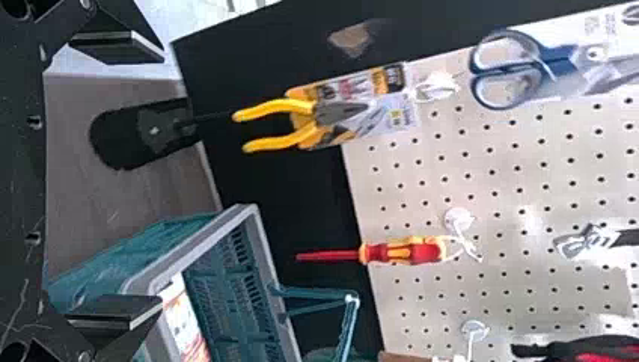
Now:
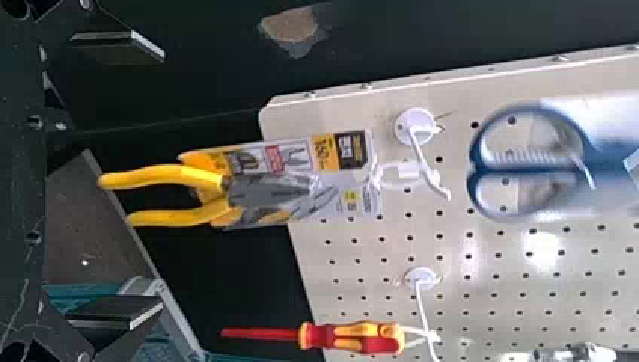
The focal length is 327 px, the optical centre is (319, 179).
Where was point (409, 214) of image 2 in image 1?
[441, 158]
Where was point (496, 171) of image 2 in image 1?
[487, 71]
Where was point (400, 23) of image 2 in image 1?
[423, 27]
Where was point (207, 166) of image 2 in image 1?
[303, 98]
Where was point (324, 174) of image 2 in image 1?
[378, 97]
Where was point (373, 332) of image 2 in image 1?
[418, 241]
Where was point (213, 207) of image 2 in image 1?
[303, 130]
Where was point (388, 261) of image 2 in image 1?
[428, 204]
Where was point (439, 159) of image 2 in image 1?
[459, 109]
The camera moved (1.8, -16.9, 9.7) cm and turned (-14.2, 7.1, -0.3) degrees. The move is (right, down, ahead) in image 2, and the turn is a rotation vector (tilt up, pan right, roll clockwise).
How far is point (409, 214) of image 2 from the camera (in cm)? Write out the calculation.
Same point in image 1: (441, 158)
Lens distortion: small
Without the rotation = (441, 158) rotated by (14.2, -7.1, 0.3) degrees = (401, 76)
Shift in y = 76 - 214 = -138 px
Pixels from centre = 76 - 179 = -103 px
Depth = (focal length * move down - pixels from centre * move ahead) / shift = (327 * (-16.9) - (-103) * 9.7) / (-138) = (-5526.3 - (-999.1)) / (-138) = -4527.2 / (-138) = 32.8 cm
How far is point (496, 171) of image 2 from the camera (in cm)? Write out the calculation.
Same point in image 1: (487, 71)
Lens distortion: small
Without the rotation = (487, 71) rotated by (14.2, -7.1, 0.3) degrees = (456, -19)
Shift in y = -19 - 171 = -190 px
Pixels from centre = -19 - 179 = -198 px
Depth = (focal length * move down - pixels from centre * move ahead) / shift = (327 * (-16.9) - (-198) * 9.7) / (-190) = (-5526.3 - (-1920.6)) / (-190) = -3605.7 / (-190) = 19.0 cm
